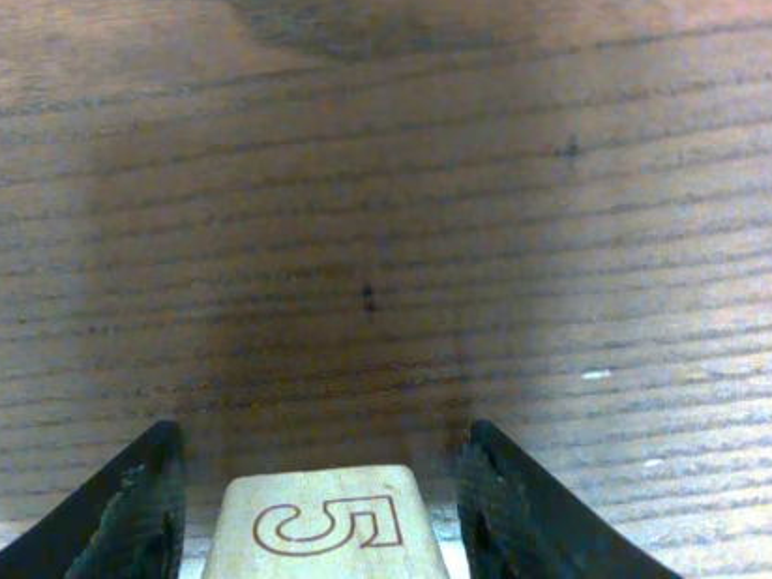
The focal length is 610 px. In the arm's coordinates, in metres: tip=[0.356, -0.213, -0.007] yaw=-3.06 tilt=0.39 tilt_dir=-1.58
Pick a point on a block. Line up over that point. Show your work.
Block: pixel (334, 523)
Where the gripper would land: (309, 457)
Error right in the image ≈ 0.003 m
Error up in the image ≈ -0.003 m
Image right, in the arm's axes = (cos(yaw), sin(yaw)) = (cos(-3.06), sin(-3.06)) = (-0.997, -0.082)
Image up, in the arm's axes = (-sin(yaw), cos(yaw)) = (0.082, -0.997)
Move = error right × image right + error up × image up = 0.003 × (-0.997, -0.082) + (-0.003) × (0.082, -0.997) = (-0.003, 0.003) m
New position = tip + move = (0.356, -0.213) + (-0.003, 0.003) = (0.353, -0.210) m
Length of the move = √((-0.003)² + 0.003²) = 0.004 m
Lined up before the move (within 0.02 m)? 0.004 < 0.02, so yes
